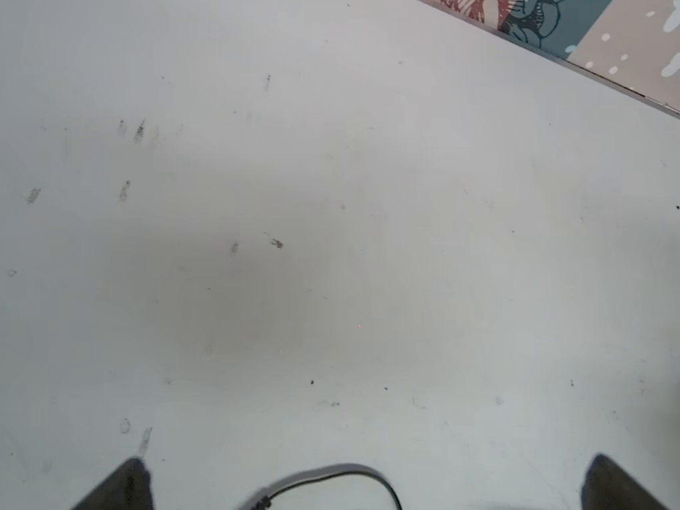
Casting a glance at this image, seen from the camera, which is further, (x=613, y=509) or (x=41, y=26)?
(x=41, y=26)

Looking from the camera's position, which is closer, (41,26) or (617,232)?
(41,26)

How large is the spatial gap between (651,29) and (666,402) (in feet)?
1.150

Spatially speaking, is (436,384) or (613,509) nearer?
(613,509)

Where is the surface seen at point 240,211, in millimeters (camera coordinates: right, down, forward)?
(-56, -24, 260)

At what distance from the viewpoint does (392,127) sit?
1.059ft

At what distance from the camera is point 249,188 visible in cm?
26.8

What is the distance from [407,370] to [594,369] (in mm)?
141

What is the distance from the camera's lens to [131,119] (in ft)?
0.851

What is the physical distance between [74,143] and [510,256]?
0.911 ft

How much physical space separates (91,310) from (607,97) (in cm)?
47.8

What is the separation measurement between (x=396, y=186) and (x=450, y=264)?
0.200 ft

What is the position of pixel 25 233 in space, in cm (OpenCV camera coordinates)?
(-14.9, -1.1, 22.1)

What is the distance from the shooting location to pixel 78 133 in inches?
9.71

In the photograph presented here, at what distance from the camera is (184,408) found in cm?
21.6

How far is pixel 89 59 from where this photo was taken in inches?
10.41

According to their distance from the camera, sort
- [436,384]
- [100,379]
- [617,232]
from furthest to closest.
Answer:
[617,232] → [436,384] → [100,379]

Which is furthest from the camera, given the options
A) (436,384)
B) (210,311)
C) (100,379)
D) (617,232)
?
(617,232)

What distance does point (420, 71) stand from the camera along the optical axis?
0.354 meters

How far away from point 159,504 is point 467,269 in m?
0.208

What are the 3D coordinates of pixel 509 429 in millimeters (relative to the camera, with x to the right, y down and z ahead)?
(100, 94, 264)

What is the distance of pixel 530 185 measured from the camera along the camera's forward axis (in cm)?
34.8

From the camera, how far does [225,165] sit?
0.880 feet
